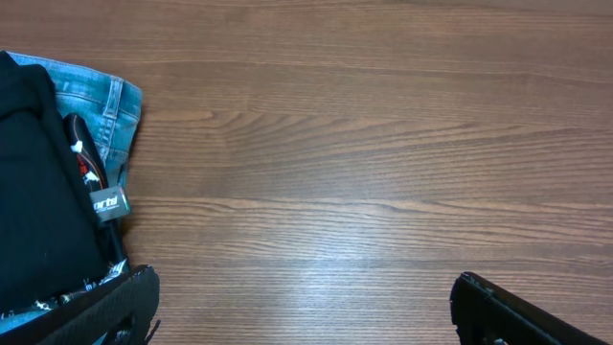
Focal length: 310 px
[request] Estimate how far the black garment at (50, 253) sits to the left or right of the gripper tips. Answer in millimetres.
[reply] 194 millimetres to the left
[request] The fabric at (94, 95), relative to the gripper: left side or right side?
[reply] Left
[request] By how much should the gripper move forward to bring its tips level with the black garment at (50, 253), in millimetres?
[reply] 111 millimetres
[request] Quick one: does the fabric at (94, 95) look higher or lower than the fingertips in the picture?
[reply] Higher
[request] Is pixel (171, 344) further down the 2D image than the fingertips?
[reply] Yes
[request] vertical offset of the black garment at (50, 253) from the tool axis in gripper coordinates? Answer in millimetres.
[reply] 85 millimetres down
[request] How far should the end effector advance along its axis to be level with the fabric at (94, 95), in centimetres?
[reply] 26.3 centimetres
